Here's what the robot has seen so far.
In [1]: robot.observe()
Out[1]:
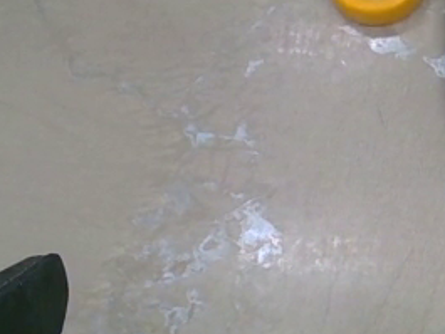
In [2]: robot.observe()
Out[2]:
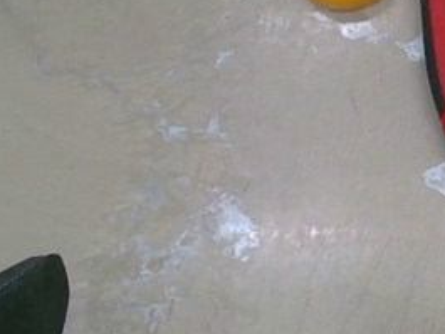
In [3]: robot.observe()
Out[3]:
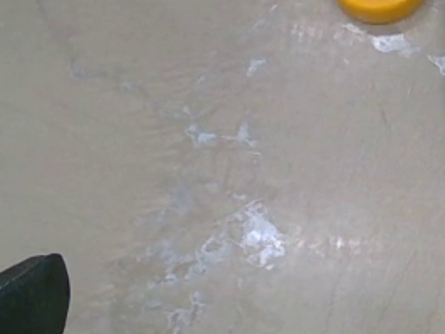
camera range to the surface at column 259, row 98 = 40 centimeters
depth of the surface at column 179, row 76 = 41 centimeters
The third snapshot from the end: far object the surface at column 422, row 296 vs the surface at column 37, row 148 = the surface at column 37, row 148
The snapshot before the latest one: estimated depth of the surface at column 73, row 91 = 43 centimeters
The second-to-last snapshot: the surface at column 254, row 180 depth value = 39 centimeters
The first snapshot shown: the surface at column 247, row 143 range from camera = 40 centimeters
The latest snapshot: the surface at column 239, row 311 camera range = 38 centimeters
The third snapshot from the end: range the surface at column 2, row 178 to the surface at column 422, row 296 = 25 centimeters
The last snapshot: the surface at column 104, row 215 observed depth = 42 centimeters
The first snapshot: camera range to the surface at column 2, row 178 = 44 centimeters
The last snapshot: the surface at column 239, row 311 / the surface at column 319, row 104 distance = 12 centimeters
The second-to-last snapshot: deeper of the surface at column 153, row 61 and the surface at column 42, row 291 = the surface at column 153, row 61
